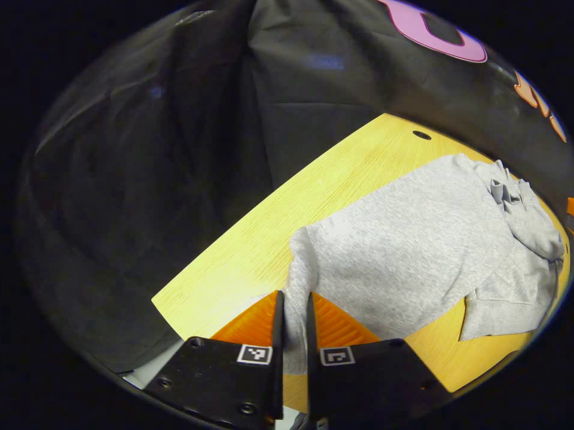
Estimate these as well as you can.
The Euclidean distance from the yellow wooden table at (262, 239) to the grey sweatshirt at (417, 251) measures 5.9 inches.
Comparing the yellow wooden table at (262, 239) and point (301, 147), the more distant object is point (301, 147).
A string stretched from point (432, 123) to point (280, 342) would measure 25.8 inches.
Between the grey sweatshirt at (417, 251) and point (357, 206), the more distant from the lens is point (357, 206).
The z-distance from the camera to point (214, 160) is 18.9 inches.
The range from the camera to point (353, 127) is 20.2 inches.
